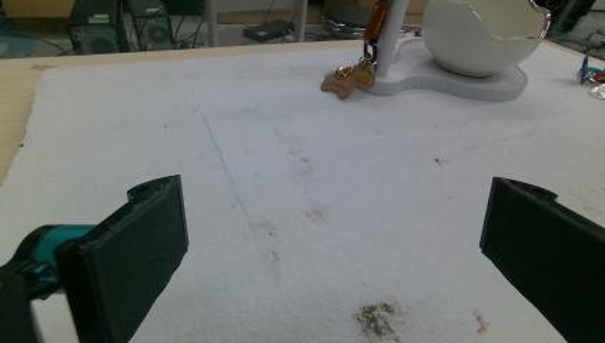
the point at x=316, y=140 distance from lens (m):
0.27
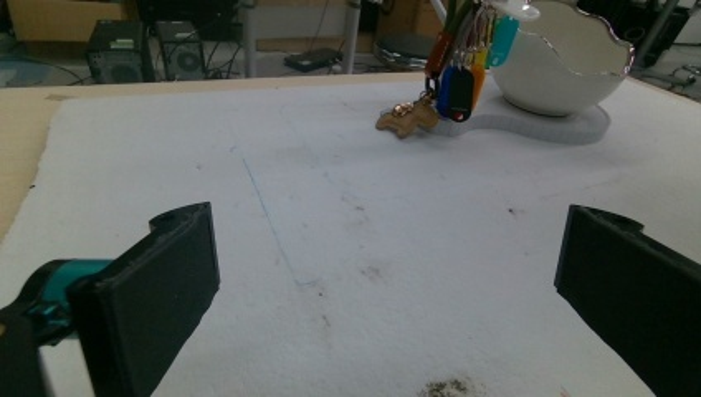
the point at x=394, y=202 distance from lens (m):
0.26
